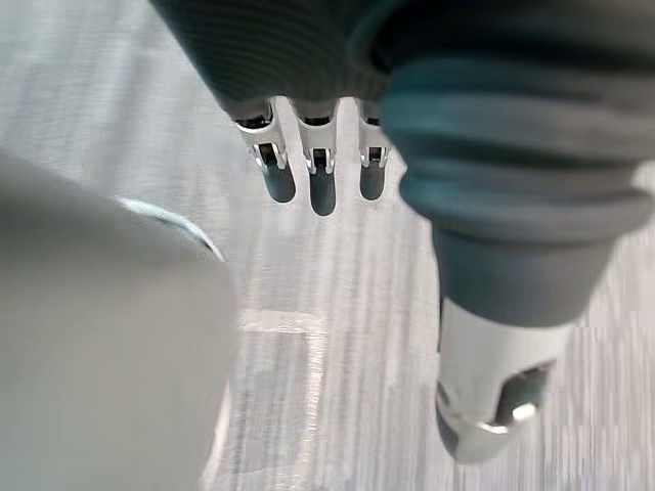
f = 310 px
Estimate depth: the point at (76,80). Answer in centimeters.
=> 43.4 cm.
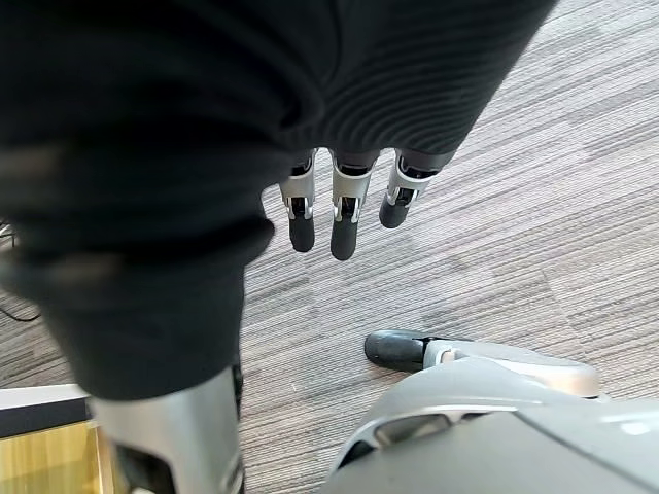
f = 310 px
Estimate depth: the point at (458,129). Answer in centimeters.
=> 8.1 cm.
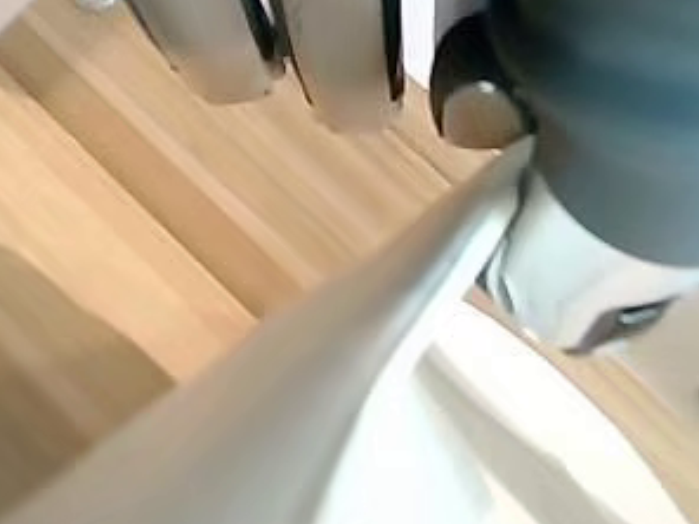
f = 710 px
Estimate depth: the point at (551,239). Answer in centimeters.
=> 8.2 cm.
